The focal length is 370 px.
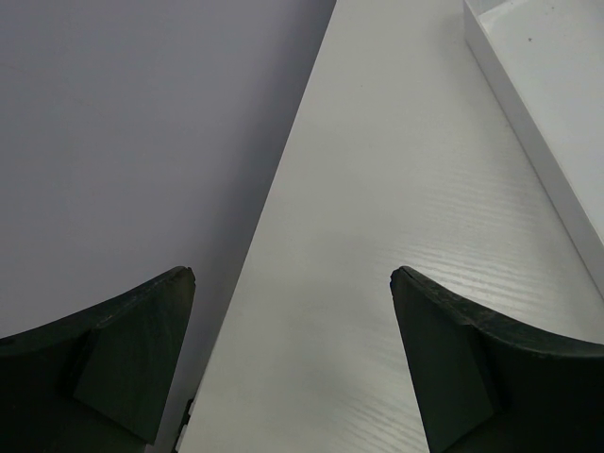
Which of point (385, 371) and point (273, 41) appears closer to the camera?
point (385, 371)

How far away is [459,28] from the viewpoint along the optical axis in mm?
256

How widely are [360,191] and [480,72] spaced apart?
110 millimetres

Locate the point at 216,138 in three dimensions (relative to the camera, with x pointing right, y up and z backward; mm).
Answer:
(-67, 71, -279)

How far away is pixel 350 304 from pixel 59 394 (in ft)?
0.611

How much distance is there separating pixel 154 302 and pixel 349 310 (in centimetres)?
14.9

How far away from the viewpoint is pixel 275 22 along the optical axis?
30.4 centimetres

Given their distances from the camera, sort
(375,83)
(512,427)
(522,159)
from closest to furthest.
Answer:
(512,427), (522,159), (375,83)

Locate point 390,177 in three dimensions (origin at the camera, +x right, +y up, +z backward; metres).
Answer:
(0.058, 0.036, -0.250)

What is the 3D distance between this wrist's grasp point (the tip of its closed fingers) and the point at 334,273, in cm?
10.4

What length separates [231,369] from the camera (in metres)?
0.264

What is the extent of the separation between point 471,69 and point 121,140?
0.229 m

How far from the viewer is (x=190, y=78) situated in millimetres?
249

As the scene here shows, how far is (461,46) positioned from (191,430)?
332 mm

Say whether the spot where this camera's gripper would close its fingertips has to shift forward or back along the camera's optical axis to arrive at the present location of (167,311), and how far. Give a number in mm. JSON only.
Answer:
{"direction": "back", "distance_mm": 26}

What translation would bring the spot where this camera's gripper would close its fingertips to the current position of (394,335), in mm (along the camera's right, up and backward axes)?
(60, -47, -74)

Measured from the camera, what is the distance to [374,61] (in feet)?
0.913

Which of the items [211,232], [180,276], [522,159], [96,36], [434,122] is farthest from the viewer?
[211,232]

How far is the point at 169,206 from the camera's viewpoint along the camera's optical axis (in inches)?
10.21

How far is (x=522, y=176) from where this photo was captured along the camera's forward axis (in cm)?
21.5

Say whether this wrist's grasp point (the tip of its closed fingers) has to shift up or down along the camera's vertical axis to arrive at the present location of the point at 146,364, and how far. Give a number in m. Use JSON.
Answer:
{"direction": "down", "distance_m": 0.023}

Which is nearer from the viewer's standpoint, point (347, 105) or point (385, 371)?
point (385, 371)

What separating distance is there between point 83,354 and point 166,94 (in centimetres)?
20.0

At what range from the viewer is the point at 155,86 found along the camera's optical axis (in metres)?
0.228

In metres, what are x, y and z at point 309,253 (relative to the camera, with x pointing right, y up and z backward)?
(0.003, -0.015, -0.261)

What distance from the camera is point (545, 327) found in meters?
0.193

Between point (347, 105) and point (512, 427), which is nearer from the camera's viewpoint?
point (512, 427)
